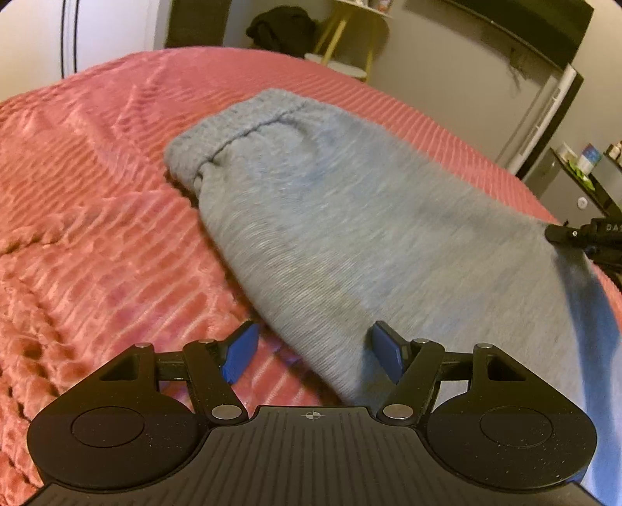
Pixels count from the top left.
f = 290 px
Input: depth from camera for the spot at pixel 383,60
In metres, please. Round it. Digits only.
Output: 1.58
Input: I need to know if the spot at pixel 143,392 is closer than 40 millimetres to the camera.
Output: no
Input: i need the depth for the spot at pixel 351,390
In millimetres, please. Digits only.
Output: 121
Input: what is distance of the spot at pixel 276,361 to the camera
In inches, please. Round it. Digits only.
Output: 6
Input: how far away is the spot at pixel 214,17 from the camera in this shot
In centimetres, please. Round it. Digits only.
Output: 175
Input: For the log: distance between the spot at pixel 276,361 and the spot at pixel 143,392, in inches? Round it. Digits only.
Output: 3
